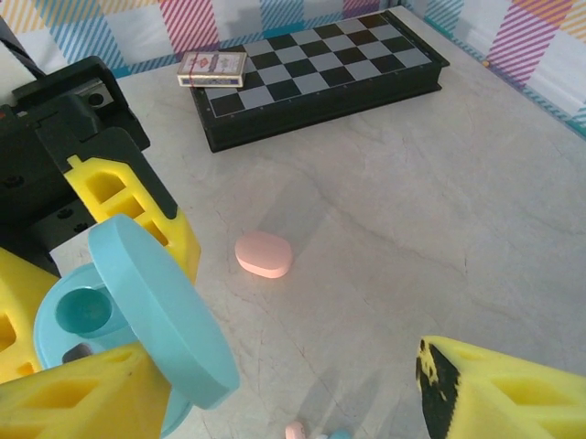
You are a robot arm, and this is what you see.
Input: Find the depth of the pink closed case seen at 264,254. Roughly is fine.
Output: Approximately 0.36 m
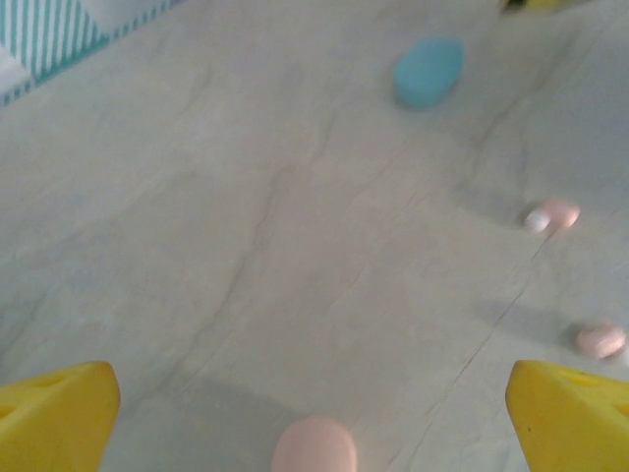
Input: Find the depth of the pink earbud seen at 552,214. Roughly is fine.
Output: Approximately 0.23 m
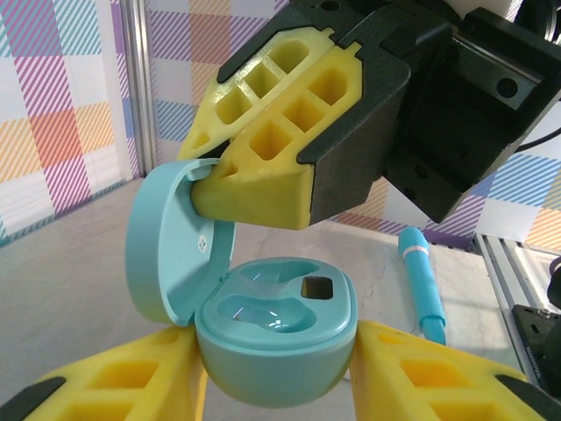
Input: Find the depth of the teal charging case seen at 273,373. Roughly is fine.
Output: Approximately 0.07 m
